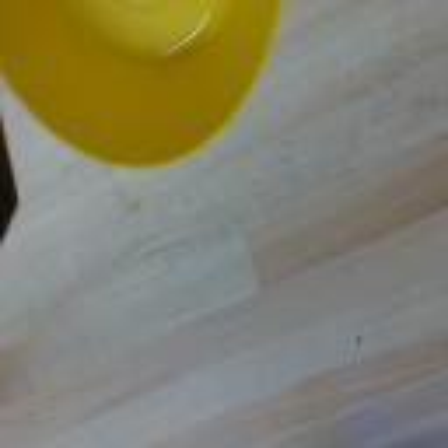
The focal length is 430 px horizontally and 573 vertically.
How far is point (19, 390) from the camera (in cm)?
30.6
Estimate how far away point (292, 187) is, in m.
0.24
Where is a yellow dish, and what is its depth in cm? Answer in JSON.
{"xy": [127, 82], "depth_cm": 20.2}
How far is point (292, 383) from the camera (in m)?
0.31
